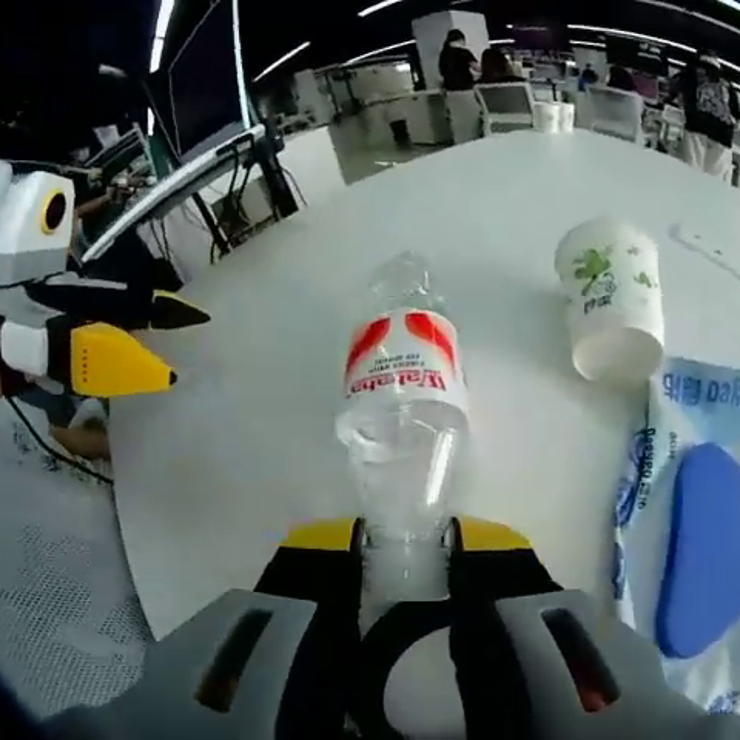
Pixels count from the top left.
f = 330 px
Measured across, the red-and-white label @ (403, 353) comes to 1.9 inches.
